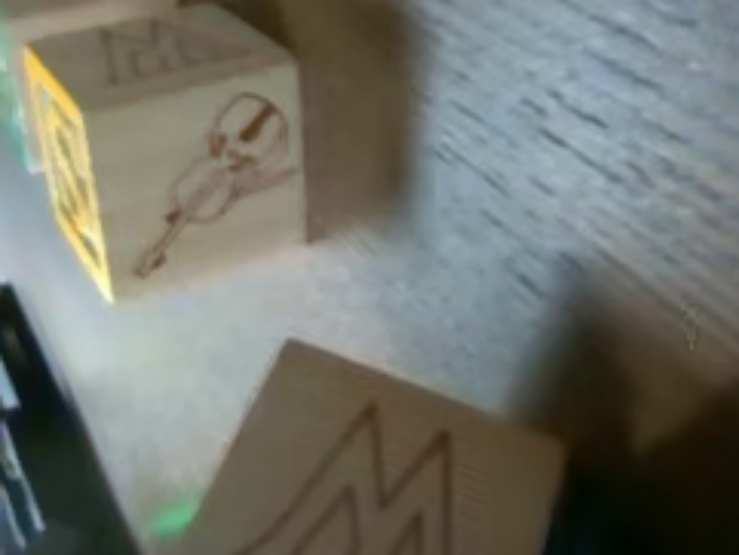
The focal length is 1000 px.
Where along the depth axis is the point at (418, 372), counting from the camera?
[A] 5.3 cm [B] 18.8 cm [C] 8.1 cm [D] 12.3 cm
D
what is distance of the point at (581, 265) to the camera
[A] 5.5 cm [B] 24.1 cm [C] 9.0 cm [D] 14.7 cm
C
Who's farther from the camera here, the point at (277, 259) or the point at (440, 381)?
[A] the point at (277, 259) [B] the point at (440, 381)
A
